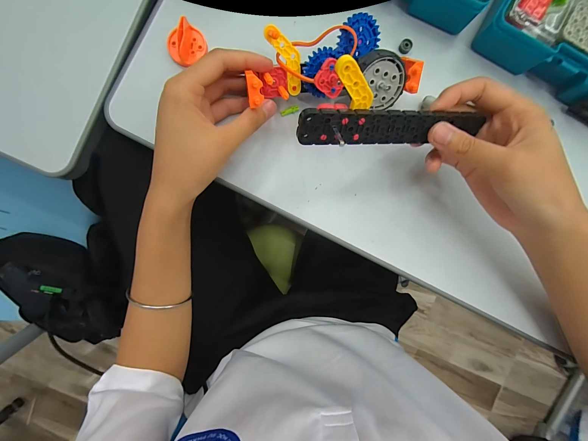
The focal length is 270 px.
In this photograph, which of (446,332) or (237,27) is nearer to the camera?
(237,27)

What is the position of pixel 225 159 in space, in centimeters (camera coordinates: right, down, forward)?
(-5.7, -5.1, 22.4)

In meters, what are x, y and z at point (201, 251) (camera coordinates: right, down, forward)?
(-0.147, 0.049, 0.427)

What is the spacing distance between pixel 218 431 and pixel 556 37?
0.44 meters

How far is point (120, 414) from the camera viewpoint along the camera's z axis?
0.760 ft

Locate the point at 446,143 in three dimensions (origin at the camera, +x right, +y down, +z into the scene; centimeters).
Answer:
(11.6, -5.9, 20.3)

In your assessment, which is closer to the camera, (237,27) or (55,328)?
(237,27)

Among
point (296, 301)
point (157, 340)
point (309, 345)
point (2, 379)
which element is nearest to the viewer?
point (157, 340)

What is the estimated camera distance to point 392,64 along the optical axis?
226mm

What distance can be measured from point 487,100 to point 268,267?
44.5 cm

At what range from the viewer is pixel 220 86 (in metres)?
0.25

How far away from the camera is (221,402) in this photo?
243mm

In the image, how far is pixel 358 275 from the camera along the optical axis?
418 millimetres

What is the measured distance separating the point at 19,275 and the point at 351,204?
23.66 inches

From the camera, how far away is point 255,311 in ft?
1.37

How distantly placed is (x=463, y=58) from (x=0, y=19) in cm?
82.6

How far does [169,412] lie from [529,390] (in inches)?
51.51

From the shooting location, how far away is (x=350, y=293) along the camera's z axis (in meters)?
0.42

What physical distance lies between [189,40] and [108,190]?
7.21 inches

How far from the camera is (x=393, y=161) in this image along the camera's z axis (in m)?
0.28

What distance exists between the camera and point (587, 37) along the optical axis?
241mm

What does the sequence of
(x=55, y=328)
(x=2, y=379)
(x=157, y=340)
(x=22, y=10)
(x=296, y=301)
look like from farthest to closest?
(x=2, y=379) > (x=22, y=10) > (x=55, y=328) > (x=296, y=301) > (x=157, y=340)
